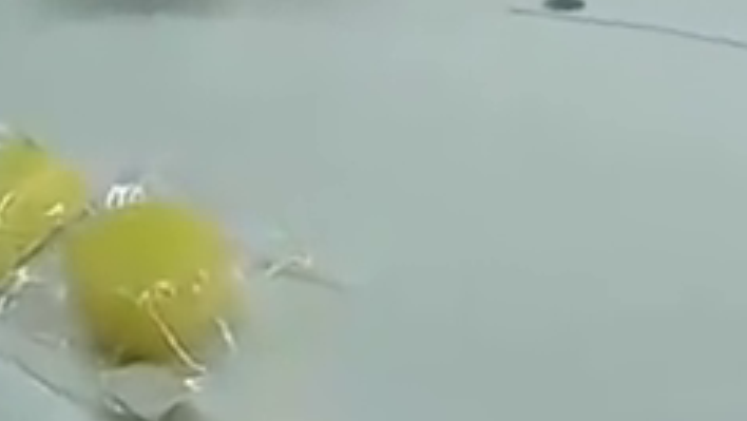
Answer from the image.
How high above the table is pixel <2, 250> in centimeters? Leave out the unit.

2.3

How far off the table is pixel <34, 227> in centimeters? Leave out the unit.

2.3

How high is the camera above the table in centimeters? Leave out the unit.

22.8

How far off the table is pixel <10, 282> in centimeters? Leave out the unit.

0.0

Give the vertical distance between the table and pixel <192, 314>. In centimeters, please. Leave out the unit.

2.5

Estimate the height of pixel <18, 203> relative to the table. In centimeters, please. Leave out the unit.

3.8

